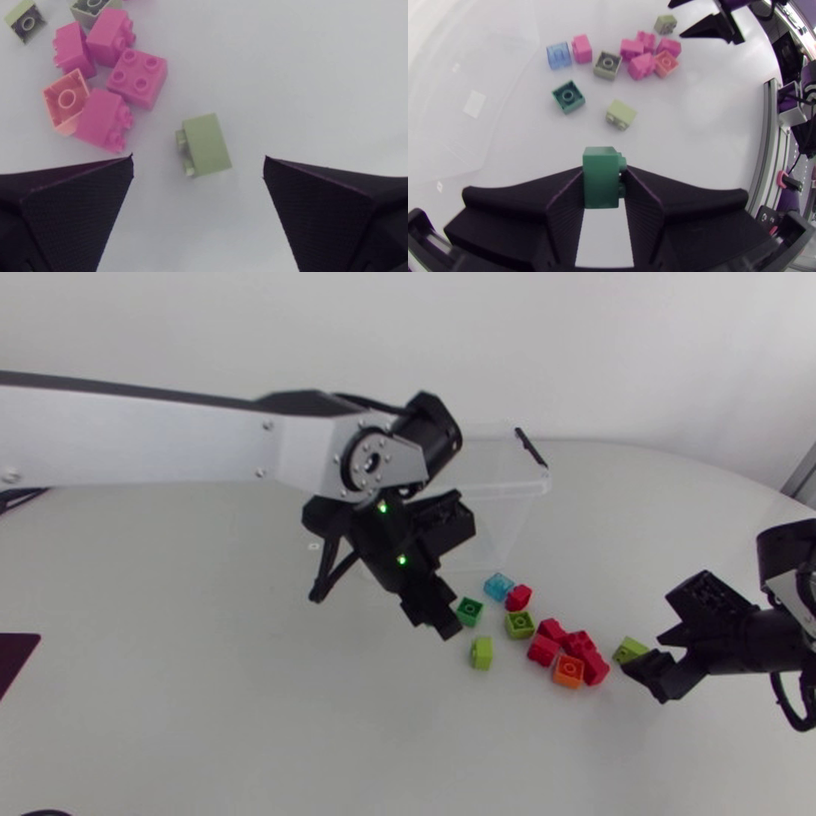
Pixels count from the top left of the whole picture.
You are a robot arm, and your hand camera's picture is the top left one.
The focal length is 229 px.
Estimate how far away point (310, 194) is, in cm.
6.5
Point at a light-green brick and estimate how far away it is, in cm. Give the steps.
Pixel: (205, 144)
Endpoints: (193, 118), (209, 172)
Span in the image = sqrt((209 - 193)**2 + (172 - 118)**2) = 56 px
Actual span ~ 3.0 cm
Distance = focal length * actual span / span in the image = 229 * 3.0 / 56 = 12.3 cm
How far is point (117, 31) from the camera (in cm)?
13.9
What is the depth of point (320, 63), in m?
0.182
